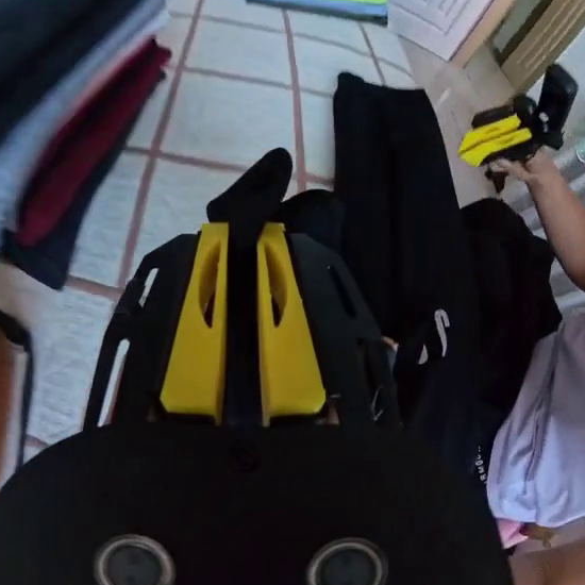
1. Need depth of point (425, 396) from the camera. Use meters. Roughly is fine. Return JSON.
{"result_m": 0.42}
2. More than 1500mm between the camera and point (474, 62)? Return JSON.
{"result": true}
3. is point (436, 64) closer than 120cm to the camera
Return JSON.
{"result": false}
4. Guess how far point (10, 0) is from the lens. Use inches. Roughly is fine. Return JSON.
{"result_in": 3}
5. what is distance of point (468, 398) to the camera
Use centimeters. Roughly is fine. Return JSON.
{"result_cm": 45}
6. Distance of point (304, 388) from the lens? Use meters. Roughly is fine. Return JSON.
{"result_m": 0.07}
